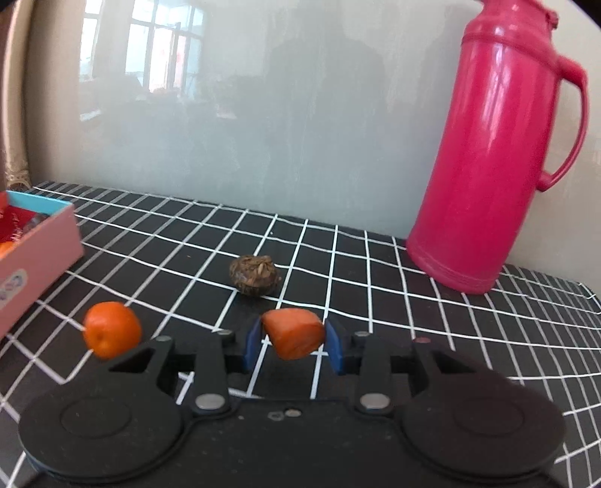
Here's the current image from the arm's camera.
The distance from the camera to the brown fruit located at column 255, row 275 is 222 millimetres.
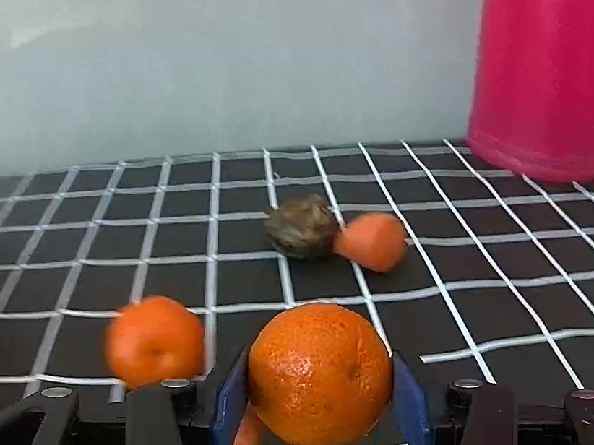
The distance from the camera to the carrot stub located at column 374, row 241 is 279 millimetres.
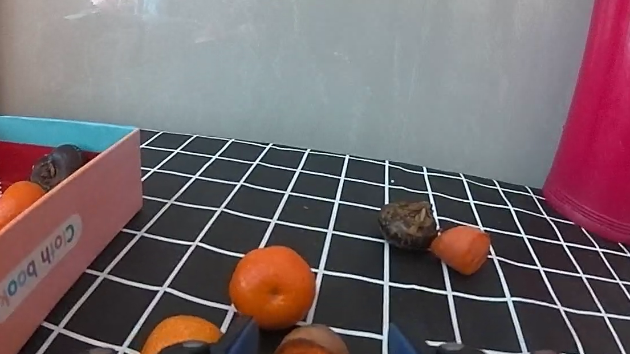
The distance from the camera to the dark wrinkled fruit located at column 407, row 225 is 274 millimetres.
